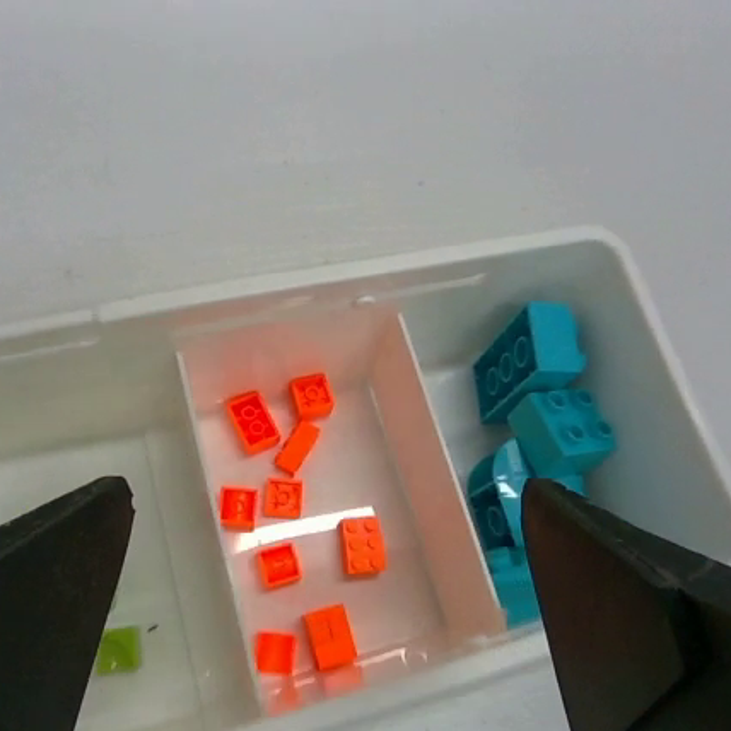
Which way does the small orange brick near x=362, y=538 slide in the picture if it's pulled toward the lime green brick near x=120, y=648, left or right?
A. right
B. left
B
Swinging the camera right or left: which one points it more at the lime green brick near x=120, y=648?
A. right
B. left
B
